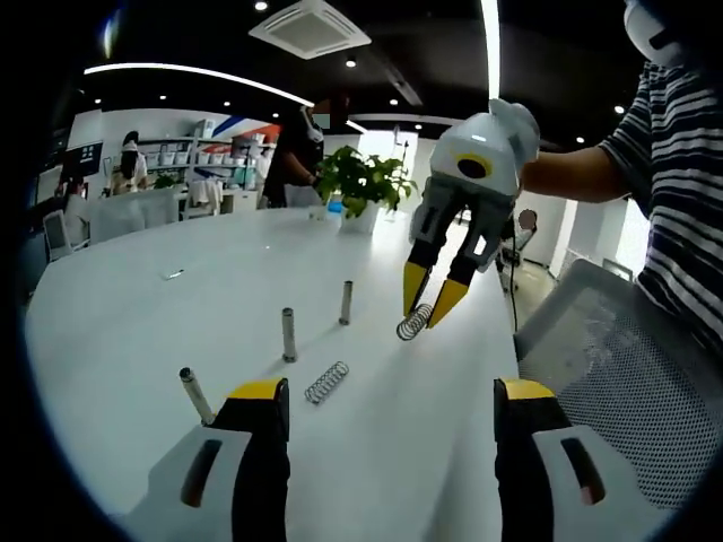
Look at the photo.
How much farther point [267, 121] is than point [338, 320] from the camera: three hundred forty-two centimetres.
How much farther point [541, 247] is than point [186, 254] from the camera: three hundred forty-three centimetres.
How much farther point [371, 131] is than point [299, 344] from the camera: three hundred ninety-six centimetres.
From the lens, point [355, 339] is about twenty-eight centimetres away.
The 3D distance between point [338, 320] and point [299, 344] comes to seven centimetres.
The distance separating point [371, 131] and point [186, 254] is roughly four hundred seventy-nine centimetres.
